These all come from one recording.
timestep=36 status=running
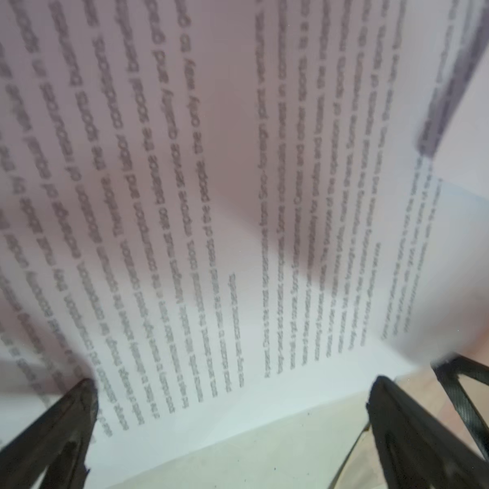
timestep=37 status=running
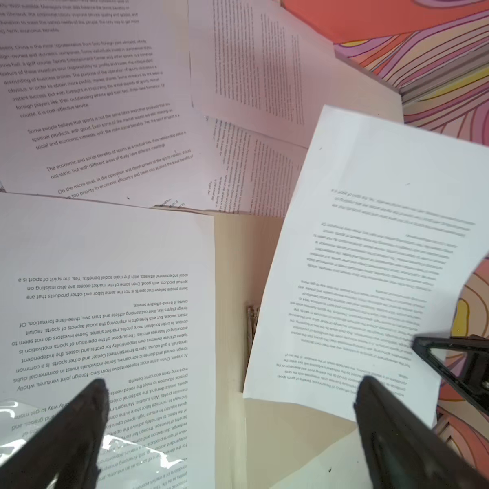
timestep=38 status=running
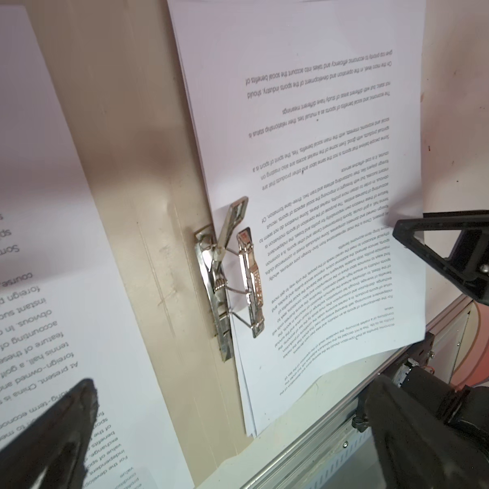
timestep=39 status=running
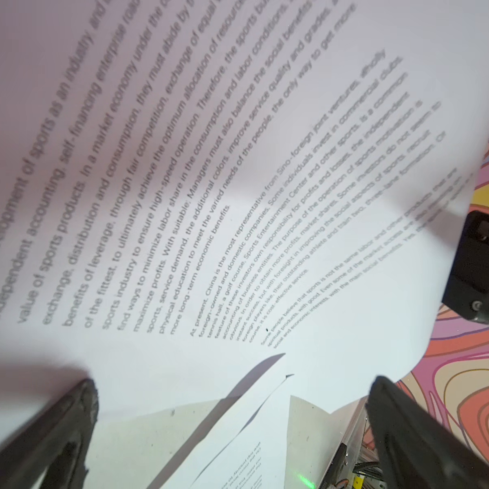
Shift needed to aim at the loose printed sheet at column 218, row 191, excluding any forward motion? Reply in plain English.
Jog 0.1 inches to the left and 2.1 inches up.
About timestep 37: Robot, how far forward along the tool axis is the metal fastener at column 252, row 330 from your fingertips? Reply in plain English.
I'd say 7.6 inches.
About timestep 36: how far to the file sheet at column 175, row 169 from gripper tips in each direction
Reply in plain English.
Head 0.5 inches to the left, 2.8 inches up and 0.6 inches forward.
